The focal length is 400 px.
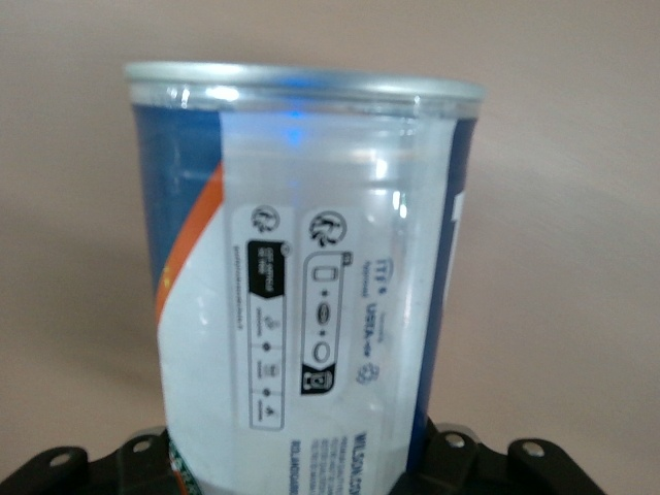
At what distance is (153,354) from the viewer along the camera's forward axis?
0.950ft

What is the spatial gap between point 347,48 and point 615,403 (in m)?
0.268

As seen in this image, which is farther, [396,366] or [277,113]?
[396,366]

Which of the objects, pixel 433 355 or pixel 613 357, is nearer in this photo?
pixel 433 355

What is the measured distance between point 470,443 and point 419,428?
0.064 feet

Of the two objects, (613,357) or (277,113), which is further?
(613,357)

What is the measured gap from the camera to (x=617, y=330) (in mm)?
235

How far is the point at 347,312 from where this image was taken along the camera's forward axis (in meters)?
0.078

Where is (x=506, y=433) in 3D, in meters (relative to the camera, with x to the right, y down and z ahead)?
(0.117, 0.124, 0.266)

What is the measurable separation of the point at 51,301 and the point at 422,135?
1.019 ft

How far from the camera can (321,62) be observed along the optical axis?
21.6cm

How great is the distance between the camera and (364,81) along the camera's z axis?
196mm

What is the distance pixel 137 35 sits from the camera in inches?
8.91

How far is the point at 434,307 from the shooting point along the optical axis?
0.364ft

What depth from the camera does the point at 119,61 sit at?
0.232 m

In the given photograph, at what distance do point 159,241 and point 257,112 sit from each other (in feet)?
0.112

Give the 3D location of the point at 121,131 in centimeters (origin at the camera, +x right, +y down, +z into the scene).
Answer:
(-13.0, -7.3, 24.4)
